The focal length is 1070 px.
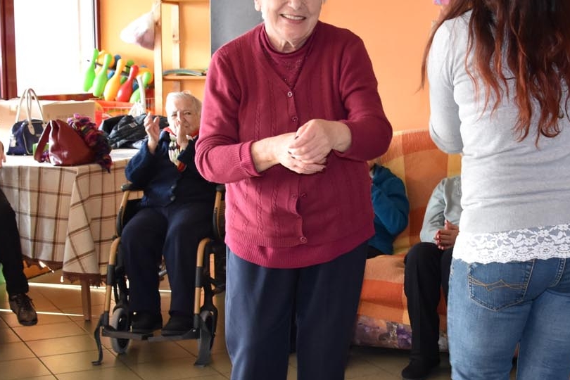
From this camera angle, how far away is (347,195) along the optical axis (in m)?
2.72

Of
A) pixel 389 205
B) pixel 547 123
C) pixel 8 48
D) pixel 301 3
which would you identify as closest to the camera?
pixel 547 123

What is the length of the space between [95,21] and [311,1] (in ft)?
22.2

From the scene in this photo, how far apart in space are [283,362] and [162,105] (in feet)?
19.8

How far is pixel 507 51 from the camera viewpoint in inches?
82.6

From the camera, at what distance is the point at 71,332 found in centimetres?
501

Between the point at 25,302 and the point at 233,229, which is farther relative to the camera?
the point at 25,302

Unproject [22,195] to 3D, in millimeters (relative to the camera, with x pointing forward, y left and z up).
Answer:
(5169, 1224, -33)

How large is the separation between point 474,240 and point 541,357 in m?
0.30

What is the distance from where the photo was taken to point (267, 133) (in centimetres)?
267

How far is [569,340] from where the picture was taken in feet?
7.16

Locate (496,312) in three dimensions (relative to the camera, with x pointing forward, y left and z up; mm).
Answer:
(2168, -437, -252)

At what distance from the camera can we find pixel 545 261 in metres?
2.12

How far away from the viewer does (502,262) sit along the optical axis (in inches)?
83.5

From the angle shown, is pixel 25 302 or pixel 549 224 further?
pixel 25 302

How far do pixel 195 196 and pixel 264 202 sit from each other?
1.85 meters

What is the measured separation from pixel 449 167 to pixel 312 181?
2256 millimetres

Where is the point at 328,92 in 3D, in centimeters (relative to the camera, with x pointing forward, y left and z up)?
(271, -11, 24)

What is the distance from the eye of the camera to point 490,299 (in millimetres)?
2152

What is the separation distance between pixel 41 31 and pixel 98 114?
2.52ft

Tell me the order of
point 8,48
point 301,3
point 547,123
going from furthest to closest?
1. point 8,48
2. point 301,3
3. point 547,123

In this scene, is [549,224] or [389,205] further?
[389,205]

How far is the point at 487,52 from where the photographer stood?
82.4 inches
